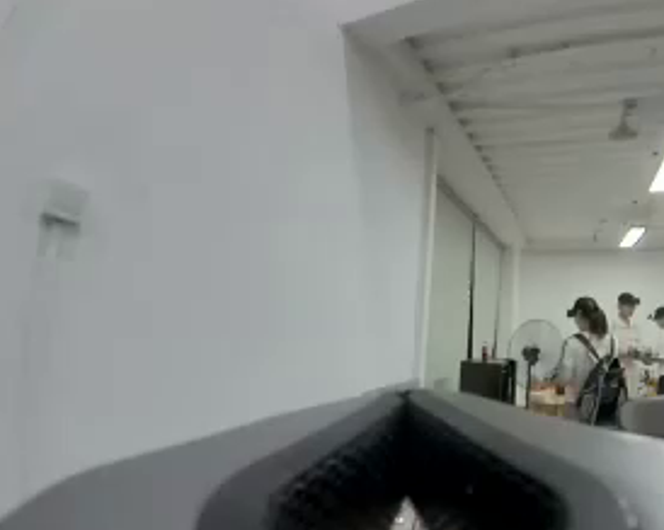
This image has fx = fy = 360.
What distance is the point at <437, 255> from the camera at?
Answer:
Around 3.022m.
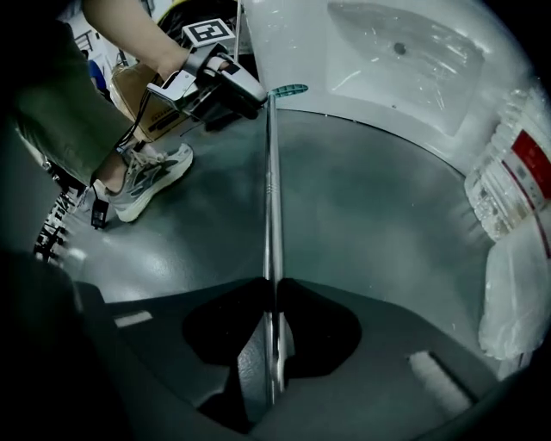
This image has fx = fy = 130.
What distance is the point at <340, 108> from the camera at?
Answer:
Around 0.356m.
